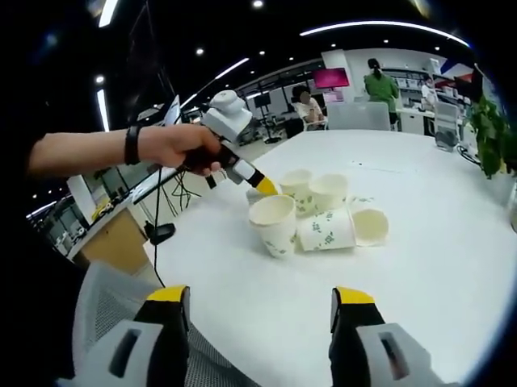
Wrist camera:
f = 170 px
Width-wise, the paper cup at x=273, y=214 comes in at 6cm.
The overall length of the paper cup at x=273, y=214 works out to 10cm.
